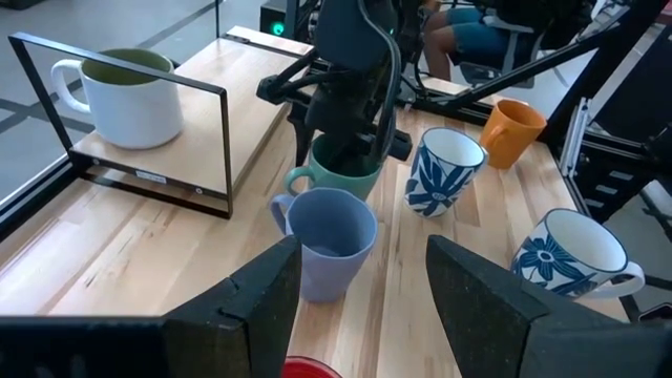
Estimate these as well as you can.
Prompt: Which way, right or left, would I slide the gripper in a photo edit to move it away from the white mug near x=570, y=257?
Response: left

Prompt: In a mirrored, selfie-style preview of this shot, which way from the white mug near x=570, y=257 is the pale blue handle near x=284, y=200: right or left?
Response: right

